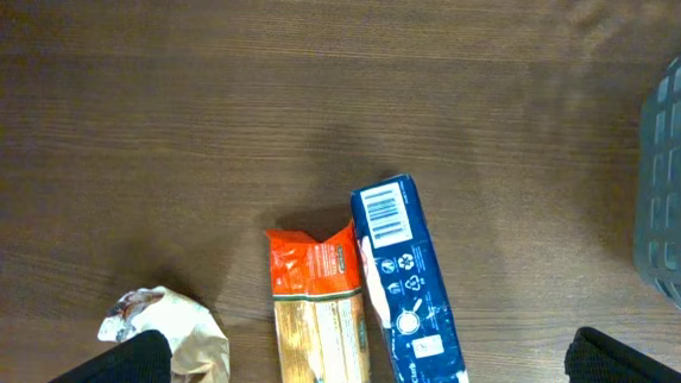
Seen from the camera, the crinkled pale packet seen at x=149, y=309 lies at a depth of 33.1 cm.
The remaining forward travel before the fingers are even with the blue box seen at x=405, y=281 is 17.2 cm.
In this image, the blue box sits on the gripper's right.
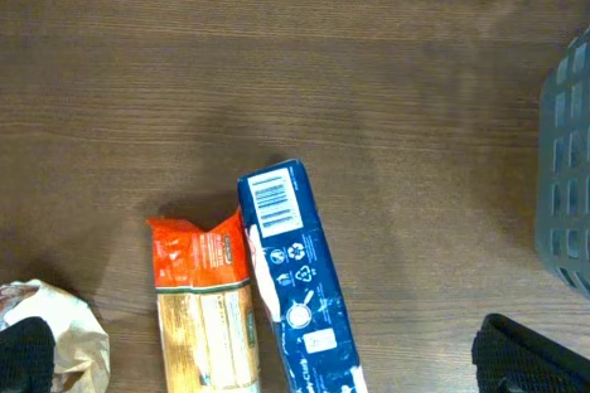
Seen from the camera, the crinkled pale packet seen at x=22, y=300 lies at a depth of 32.5 cm.
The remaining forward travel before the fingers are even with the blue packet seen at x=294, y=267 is 17.3 cm.
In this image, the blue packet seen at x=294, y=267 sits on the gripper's right.
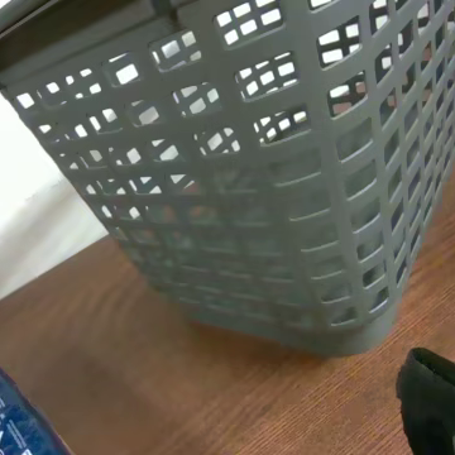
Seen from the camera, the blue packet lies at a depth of 24.9 cm.
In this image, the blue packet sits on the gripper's left.
